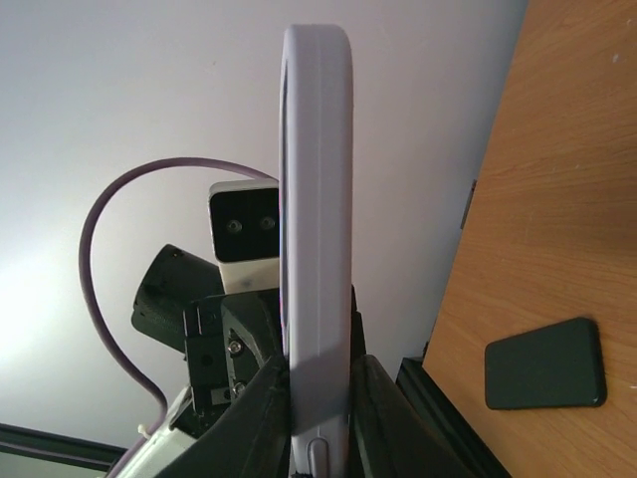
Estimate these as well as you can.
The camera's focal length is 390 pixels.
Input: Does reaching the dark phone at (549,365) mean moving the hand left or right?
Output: Right.
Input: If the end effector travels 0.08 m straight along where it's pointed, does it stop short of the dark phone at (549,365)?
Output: Yes.
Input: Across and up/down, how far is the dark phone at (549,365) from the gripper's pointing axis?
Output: 0.203 m to the right / 0.189 m down.
